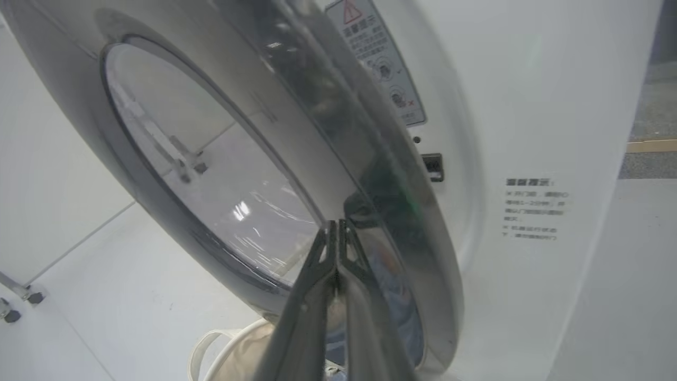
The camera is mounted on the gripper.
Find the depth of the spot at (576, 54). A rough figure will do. 4 in
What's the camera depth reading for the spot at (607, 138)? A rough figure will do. 5 in
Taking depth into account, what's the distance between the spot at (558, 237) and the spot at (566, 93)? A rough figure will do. 4 in
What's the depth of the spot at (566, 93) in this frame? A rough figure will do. 5 in
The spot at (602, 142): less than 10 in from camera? yep
